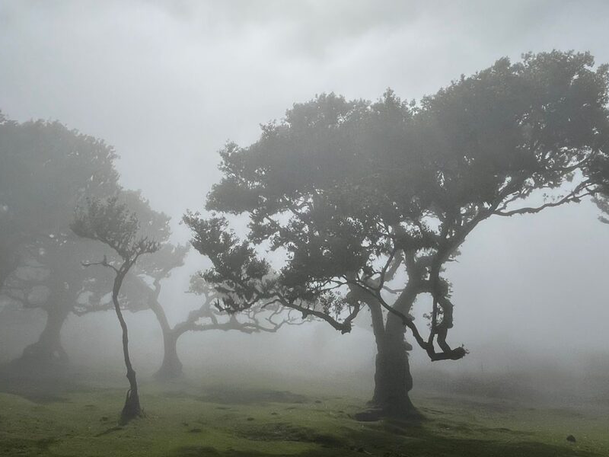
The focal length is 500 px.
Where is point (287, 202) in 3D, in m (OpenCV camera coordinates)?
(-1.10, -1.61, 31.25)

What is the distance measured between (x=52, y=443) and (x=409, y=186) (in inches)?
729

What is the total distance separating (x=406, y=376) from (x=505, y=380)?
31.6m

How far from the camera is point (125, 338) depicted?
26771mm

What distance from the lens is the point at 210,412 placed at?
28352mm

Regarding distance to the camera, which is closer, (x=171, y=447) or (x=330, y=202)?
(x=171, y=447)

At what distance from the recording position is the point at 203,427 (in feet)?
73.5

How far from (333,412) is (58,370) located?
34.4 m

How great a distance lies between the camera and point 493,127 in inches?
1016

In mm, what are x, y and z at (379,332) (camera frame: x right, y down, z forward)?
(4572, 6376, 30543)

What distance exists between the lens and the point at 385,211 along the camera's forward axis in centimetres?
2326

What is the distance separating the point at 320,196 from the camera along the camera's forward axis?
90.5 feet

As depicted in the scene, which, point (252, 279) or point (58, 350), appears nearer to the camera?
point (252, 279)

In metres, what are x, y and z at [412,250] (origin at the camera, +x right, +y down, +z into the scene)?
(5.70, 1.20, 26.54)

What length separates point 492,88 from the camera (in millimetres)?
24853

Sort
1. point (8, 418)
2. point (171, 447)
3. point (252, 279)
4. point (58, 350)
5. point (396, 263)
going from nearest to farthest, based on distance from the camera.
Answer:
point (171, 447)
point (8, 418)
point (252, 279)
point (396, 263)
point (58, 350)

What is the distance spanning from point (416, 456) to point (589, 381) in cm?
4770

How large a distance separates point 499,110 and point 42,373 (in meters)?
46.6

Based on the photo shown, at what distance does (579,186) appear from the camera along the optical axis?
87.2 ft

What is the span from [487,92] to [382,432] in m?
17.2

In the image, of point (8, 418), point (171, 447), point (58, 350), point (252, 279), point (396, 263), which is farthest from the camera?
point (58, 350)

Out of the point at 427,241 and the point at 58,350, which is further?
the point at 58,350

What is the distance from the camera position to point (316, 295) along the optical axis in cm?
2494
